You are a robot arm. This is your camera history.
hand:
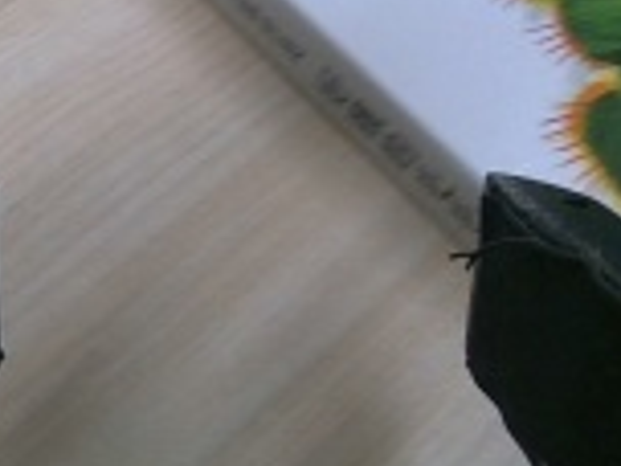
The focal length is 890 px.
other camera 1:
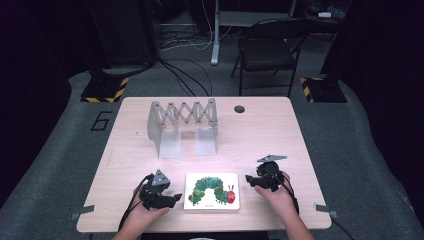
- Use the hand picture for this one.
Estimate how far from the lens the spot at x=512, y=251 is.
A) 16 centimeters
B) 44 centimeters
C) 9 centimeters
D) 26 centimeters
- C
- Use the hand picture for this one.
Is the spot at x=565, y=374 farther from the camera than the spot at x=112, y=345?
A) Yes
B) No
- B
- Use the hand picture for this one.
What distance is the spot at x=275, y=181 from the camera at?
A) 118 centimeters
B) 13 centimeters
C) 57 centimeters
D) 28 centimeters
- B
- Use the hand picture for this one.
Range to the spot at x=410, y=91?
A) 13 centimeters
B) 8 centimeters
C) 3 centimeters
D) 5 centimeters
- A
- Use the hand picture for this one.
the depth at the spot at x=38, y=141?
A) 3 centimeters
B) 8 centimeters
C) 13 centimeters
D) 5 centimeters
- C
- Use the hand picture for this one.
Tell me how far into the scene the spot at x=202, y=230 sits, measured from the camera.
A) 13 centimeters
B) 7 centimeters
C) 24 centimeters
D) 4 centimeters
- A
